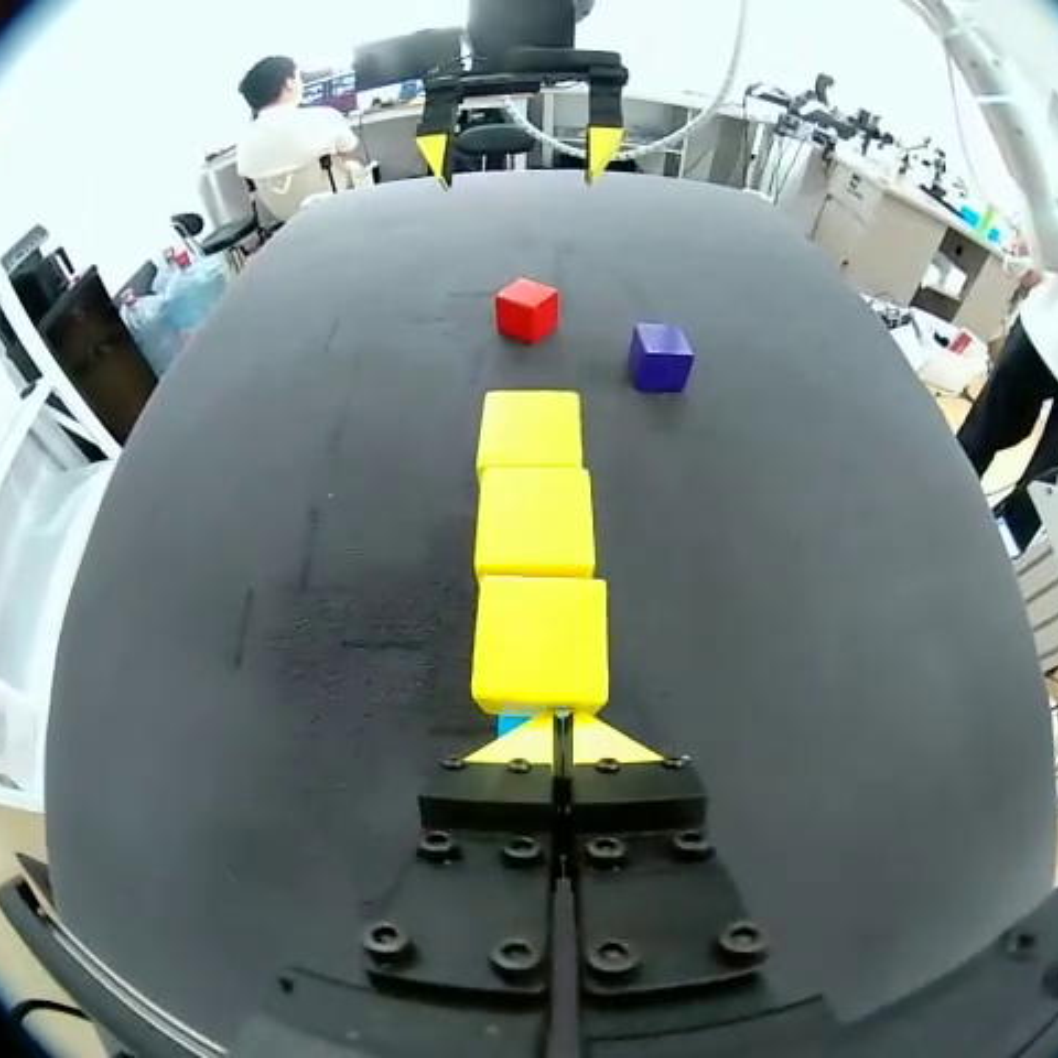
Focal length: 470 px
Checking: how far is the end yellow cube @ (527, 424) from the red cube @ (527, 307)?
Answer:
About 6.8 inches.
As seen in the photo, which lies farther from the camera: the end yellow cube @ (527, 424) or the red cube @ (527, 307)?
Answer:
The red cube, it's more distant.
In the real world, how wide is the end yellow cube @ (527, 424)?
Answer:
Looks like 1.2 inches.
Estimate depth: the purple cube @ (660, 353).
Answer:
It's about 9.8 inches away.
